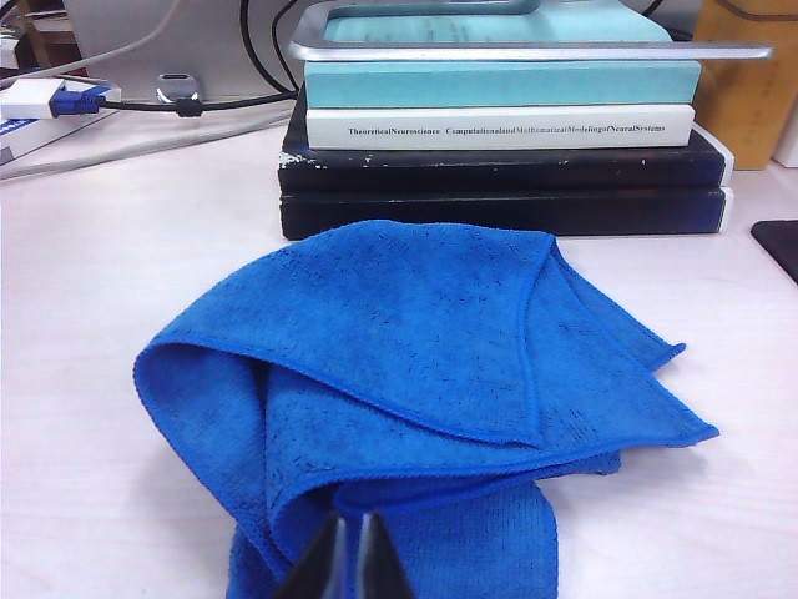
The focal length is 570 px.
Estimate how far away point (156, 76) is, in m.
0.579
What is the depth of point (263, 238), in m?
0.381
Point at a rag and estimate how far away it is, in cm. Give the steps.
Pixel: (413, 387)
Endpoints: (146, 409), (690, 409)
Size in the image = 690 - 146 = 544 px
True size ≈ 21.8 cm
Distance from the camera = focal length * true size / size in the image = 570 * 21.8 / 544 = 22.8 cm
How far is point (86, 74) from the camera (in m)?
0.584
